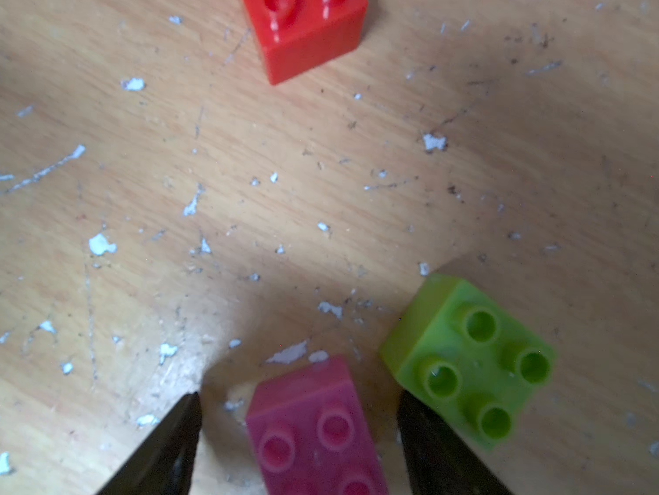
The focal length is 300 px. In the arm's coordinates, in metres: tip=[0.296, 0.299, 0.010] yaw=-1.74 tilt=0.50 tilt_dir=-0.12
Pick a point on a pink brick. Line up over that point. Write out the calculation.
Pink brick: pixel (314, 435)
Where the gripper would land: (291, 408)
Gap right in the image ~ 0.007 m
Gap up in the image ~ 0.001 m
Image right, in the arm's axes = (cos(yaw), sin(yaw)) = (cos(-1.74), sin(-1.74)) = (-0.168, -0.986)
Image up, in the arm's axes = (-sin(yaw), cos(yaw)) = (0.986, -0.168)
Move = gap right * image right + gap up * image up = 0.007 * (-0.168, -0.986) + 0.001 * (0.986, -0.168) = (0.000, -0.007) m
Target = tip + move = (0.296, 0.299) + (0.000, -0.007) = (0.296, 0.292) m
Length of the move = sqrt(0.000**2 + (-0.007)**2) = 0.007 m
Lined up to begin with (within 0.02 m)? 0.007 < 0.02, so yes
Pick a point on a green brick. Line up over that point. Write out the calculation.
Green brick: pixel (466, 357)
Where the gripper would land: (291, 408)
Gap right in the image ~ 0.047 m
Gap up in the image ~ 0.020 m
Image right, in the arm's axes = (cos(yaw), sin(yaw)) = (cos(-1.74), sin(-1.74)) = (-0.168, -0.986)
Image up, in the arm's axes = (-sin(yaw), cos(yaw)) = (0.986, -0.168)
Move = gap right * image right + gap up * image up = 0.047 * (-0.168, -0.986) + 0.020 * (0.986, -0.168) = (0.012, -0.050) m
Target = tip + move = (0.296, 0.299) + (0.012, -0.050) = (0.308, 0.249) m
Length of the move = sqrt(0.012**2 + (-0.050)**2) = 0.051 m
Lined up to begin with (within 0.02 m)? 0.051 >= 0.02, so no
